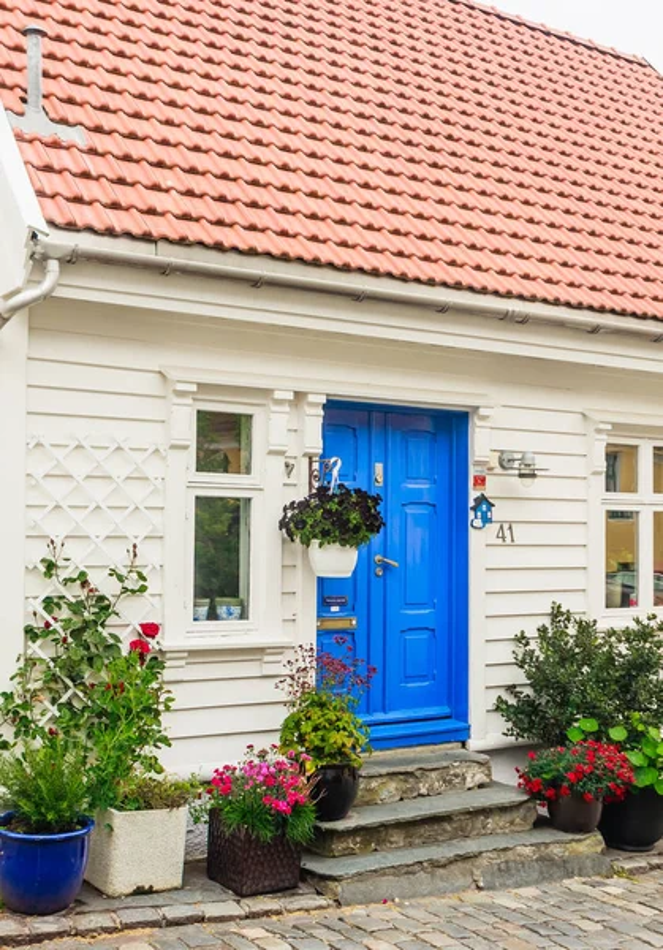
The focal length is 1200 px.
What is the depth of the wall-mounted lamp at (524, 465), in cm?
844.5
